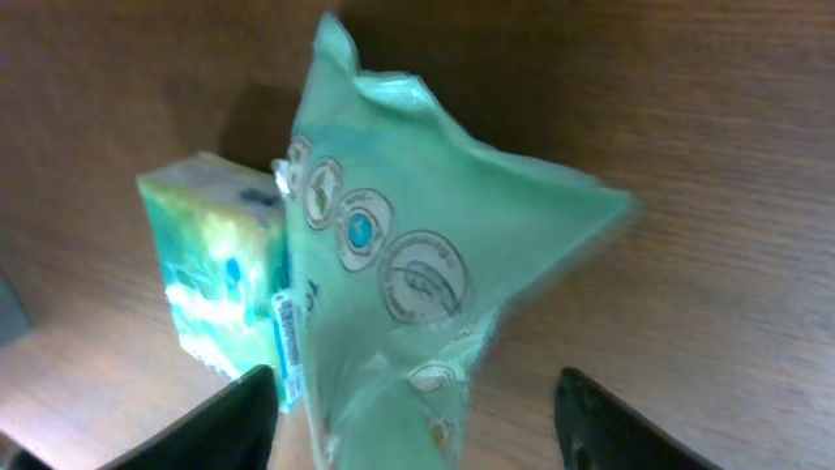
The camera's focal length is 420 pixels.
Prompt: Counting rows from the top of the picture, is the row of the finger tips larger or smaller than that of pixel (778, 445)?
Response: The row number is smaller for the finger tips.

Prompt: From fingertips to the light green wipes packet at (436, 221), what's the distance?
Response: 4.8 centimeters from the fingertips.

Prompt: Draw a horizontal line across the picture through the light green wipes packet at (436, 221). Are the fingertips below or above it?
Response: The fingertips appear below the light green wipes packet at (436, 221) in the picture.

